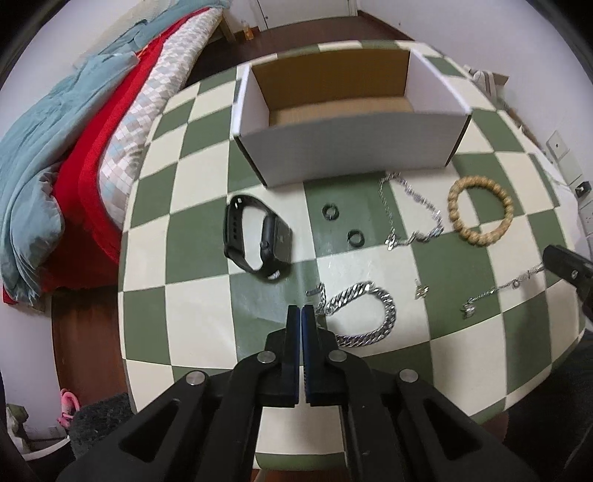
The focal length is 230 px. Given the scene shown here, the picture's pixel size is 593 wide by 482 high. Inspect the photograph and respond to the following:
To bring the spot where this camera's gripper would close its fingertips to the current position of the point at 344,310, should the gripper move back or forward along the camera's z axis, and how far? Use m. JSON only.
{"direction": "forward", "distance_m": 0.028}

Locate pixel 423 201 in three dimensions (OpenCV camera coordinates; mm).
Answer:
(106, -42, 168)

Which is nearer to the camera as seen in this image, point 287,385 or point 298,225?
point 287,385

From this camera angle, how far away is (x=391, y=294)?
0.507ft

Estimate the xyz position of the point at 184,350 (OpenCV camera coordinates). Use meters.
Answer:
(-0.102, 0.089, 0.172)

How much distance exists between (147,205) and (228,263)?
0.151 metres

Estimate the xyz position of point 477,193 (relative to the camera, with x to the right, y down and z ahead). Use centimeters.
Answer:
(16.8, -5.5, 15.9)

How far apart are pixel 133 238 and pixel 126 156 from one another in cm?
19.4

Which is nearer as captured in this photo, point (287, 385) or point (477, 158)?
point (287, 385)

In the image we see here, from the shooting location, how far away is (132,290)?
20.3 cm

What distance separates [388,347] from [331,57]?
0.268 meters

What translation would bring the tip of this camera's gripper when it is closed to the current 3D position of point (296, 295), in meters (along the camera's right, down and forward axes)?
(-0.001, -0.002, 0.038)

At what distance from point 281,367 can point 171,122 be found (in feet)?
1.252

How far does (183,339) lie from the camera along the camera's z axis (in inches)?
6.90

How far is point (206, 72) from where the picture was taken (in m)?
1.175

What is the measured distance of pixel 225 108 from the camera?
258 mm

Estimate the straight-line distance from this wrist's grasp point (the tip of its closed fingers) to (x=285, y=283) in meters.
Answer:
0.045

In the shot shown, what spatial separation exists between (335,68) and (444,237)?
0.198 m

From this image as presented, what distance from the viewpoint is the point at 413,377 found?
0.062m

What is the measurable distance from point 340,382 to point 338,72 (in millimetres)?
263

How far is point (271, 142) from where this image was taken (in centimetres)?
14.5

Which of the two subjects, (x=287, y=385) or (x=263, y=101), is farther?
(x=263, y=101)

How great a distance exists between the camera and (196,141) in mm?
247

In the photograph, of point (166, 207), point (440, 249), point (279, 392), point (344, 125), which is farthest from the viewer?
point (166, 207)

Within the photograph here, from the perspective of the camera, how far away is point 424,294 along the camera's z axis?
14.8 cm

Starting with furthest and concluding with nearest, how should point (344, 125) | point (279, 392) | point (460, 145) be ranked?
point (460, 145)
point (344, 125)
point (279, 392)

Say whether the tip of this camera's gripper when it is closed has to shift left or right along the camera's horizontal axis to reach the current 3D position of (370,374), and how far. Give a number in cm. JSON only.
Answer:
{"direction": "right", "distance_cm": 2.4}
